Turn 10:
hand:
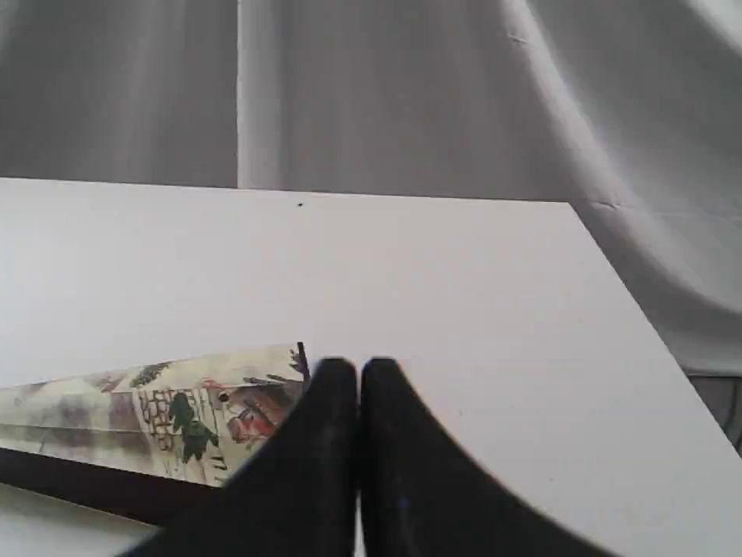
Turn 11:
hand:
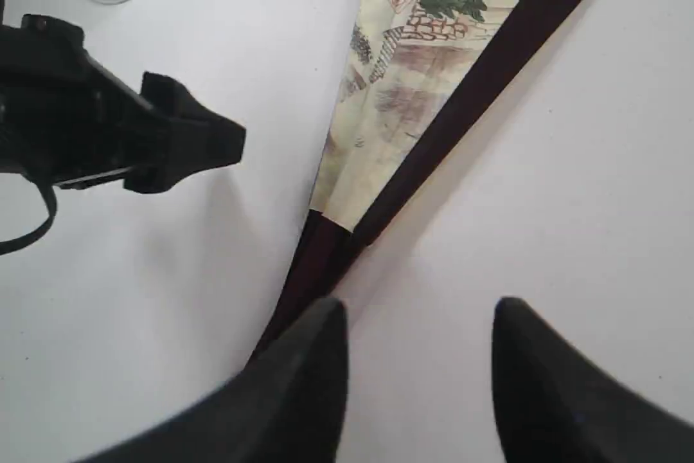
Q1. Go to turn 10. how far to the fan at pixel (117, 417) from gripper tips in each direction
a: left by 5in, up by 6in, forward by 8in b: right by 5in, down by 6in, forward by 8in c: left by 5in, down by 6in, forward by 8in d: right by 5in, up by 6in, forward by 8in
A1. c

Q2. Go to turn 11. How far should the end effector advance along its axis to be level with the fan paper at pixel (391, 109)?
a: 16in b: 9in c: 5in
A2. b

